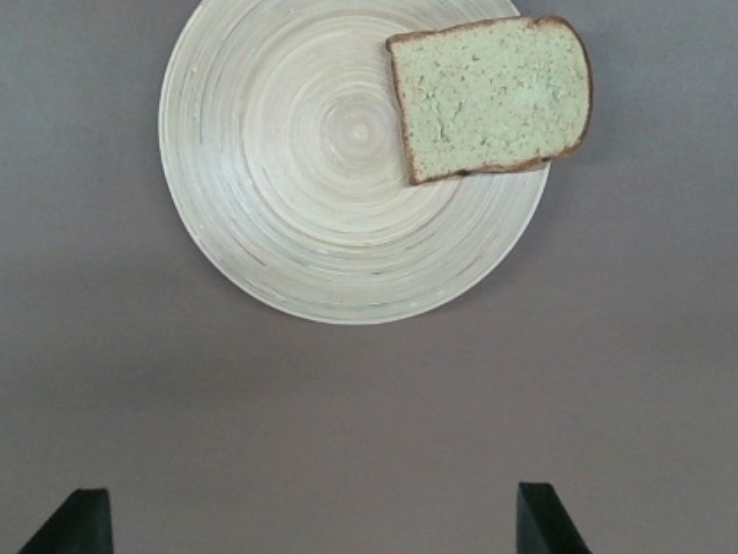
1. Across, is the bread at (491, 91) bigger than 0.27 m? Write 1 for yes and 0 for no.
0
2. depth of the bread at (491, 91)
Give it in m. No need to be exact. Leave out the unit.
0.50
